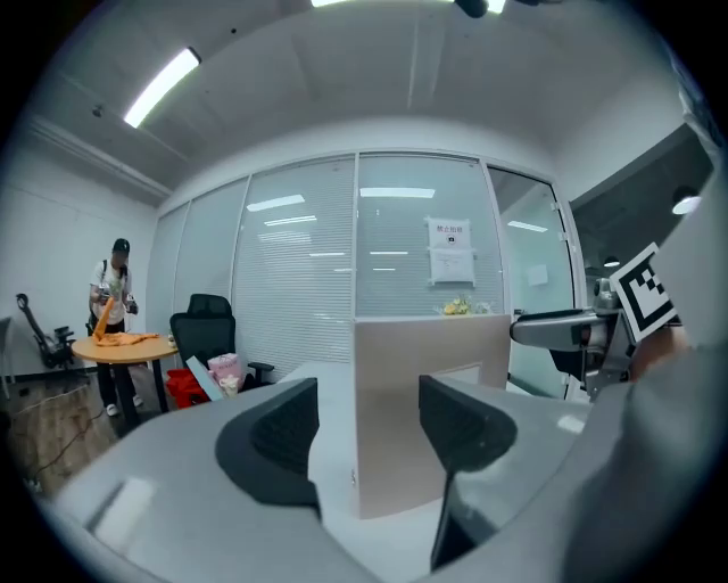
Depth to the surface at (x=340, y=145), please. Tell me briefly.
I'd estimate 122.4 cm.

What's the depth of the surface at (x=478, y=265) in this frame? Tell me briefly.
Its depth is about 108.0 cm.

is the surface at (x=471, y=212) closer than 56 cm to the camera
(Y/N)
N.

